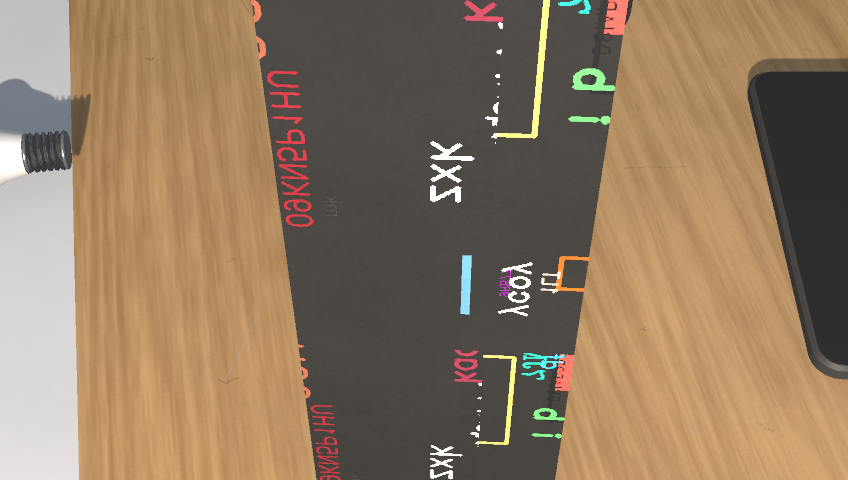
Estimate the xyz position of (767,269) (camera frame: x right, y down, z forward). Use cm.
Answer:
(13.6, 1.2, 51.0)

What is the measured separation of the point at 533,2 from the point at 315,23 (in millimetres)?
30

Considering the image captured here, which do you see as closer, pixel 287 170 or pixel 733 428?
pixel 287 170

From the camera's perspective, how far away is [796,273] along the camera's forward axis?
0.499m

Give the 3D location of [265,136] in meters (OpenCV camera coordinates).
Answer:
(-0.069, -0.045, 0.558)

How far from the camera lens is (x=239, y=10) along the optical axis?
61.1cm

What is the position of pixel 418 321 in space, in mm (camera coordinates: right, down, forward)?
(-1, 15, 231)

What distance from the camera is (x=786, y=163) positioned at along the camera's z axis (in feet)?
1.757

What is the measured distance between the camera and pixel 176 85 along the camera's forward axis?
1.898 ft

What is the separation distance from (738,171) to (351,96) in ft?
1.259

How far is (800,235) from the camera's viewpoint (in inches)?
20.10

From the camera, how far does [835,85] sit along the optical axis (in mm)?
565

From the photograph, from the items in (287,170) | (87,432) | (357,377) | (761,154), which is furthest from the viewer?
(761,154)

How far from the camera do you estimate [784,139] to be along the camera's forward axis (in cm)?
54.4

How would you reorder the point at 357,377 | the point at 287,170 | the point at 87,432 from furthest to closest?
the point at 87,432 → the point at 357,377 → the point at 287,170

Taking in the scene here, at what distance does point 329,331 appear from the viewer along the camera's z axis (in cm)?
23.4

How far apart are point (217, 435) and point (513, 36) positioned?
313mm

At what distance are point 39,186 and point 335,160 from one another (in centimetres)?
37.2

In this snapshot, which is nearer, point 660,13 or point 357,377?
point 357,377

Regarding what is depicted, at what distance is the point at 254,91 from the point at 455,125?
1.298 ft

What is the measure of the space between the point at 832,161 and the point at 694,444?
150 mm

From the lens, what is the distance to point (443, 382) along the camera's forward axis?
24.5cm

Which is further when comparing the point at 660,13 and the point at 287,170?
the point at 660,13
